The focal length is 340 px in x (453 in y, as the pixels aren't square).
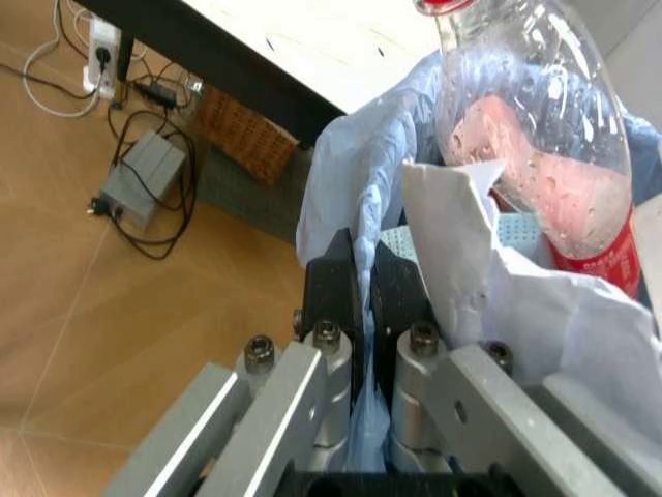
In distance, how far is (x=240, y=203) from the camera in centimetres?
112.1

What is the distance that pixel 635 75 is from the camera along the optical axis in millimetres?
1091

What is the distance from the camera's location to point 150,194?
968mm

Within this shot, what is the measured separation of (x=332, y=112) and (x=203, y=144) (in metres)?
1.068

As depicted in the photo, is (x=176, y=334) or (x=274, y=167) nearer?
(x=176, y=334)

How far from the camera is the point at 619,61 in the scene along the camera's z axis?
1.143 meters

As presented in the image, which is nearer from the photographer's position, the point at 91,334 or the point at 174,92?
the point at 91,334

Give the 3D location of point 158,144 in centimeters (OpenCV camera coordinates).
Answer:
(-54.1, -25.2, 106.2)

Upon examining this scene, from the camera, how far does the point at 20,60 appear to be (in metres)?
0.984

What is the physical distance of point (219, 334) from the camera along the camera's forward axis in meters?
0.934

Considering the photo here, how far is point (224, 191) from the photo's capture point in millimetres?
1101

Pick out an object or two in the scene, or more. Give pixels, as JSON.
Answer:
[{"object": "blue bag", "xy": [361, 176]}]

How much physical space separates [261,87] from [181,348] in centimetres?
74.5

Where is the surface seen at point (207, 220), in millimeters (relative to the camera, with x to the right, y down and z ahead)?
(-391, -73, 1077)

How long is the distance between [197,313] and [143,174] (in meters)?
0.354

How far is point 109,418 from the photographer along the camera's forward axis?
28.37 inches

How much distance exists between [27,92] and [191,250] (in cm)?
56.6

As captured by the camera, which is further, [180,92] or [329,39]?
[180,92]
